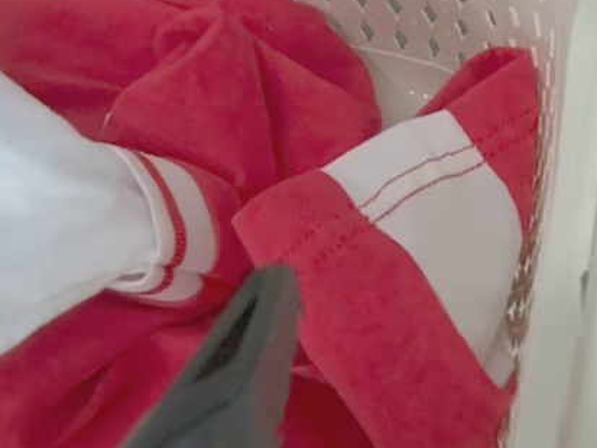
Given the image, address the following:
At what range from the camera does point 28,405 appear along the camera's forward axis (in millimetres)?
163

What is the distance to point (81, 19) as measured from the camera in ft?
0.696

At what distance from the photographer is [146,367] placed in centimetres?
17.2

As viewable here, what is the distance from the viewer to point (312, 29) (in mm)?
201

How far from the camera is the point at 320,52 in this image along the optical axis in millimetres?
202

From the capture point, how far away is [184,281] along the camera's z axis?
0.535 ft
